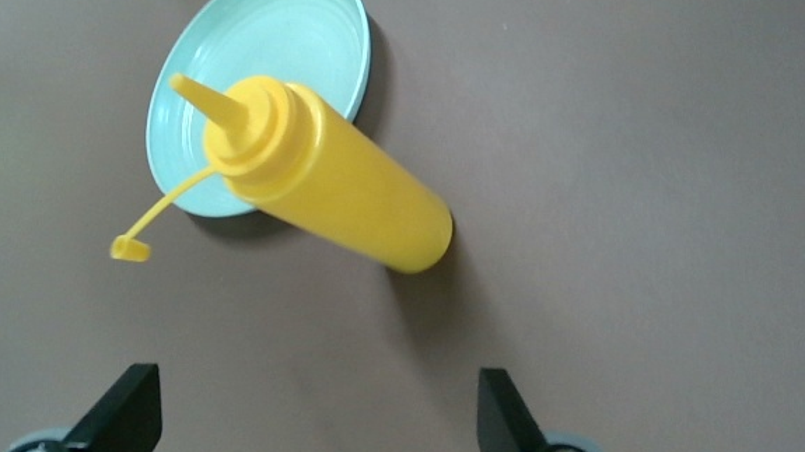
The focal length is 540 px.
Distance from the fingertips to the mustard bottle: 7.4 centimetres.
